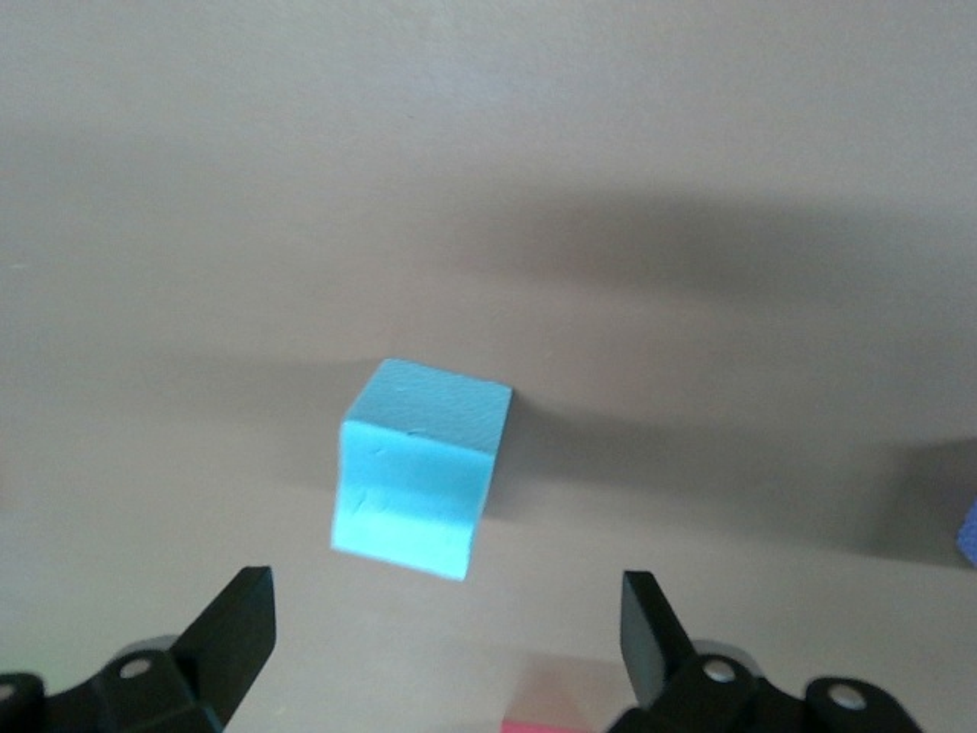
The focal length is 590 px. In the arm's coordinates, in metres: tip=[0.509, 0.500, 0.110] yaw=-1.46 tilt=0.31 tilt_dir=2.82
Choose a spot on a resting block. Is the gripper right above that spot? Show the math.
Resting block: pixel (422, 428)
Going straight down, the gripper lands at: (483, 463)
Gap right in the image ≈ -0.024 m
Gap up in the image ≈ 0.010 m
Image right, in the arm's axes = (cos(yaw), sin(yaw)) = (cos(-1.46), sin(-1.46)) = (0.111, -0.994)
Image up, in the arm's axes = (-sin(yaw), cos(yaw)) = (0.994, 0.111)
Move = gap right * image right + gap up * image up = -0.024 * (0.111, -0.994) + 0.010 * (0.994, 0.111) = (0.007, 0.025) m
Goal = tip + move = (0.509, 0.500) + (0.007, 0.025) = (0.516, 0.525) m
Length of the move = sqrt(0.007^2 + 0.025^2) = 0.026 m
Lined up (within 0.02 m)? 0.026 >= 0.02, so no
